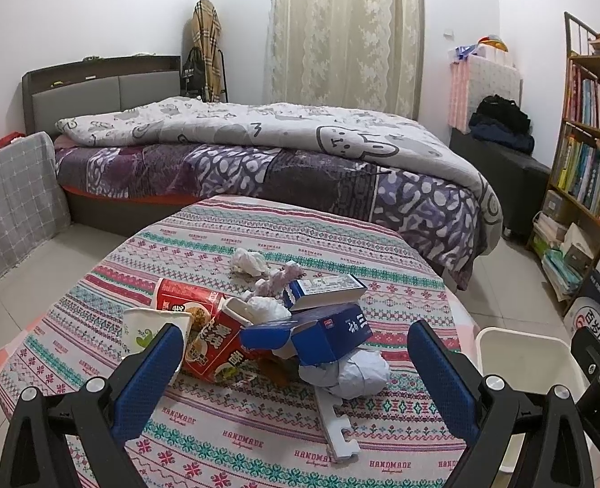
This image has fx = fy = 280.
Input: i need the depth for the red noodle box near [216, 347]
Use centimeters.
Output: Roughly 25.1 centimeters.
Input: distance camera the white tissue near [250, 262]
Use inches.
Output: Roughly 15.6 inches.
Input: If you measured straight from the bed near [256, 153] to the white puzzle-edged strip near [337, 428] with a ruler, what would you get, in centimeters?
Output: Roughly 65.9 centimeters.
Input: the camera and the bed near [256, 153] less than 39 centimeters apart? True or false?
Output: False.
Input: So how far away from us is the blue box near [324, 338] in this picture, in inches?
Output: Roughly 8.8 inches.
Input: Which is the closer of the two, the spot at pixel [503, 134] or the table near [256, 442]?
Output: The table near [256, 442].
